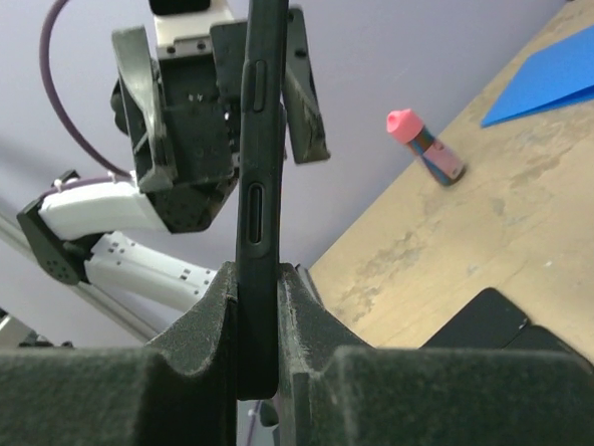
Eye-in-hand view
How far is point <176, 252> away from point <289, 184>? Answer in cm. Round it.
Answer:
25
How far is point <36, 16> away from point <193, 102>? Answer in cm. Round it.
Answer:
59
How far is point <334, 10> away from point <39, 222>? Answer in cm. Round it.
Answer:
56
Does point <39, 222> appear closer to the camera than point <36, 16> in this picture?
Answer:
yes
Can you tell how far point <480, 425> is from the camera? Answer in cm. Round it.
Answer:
3
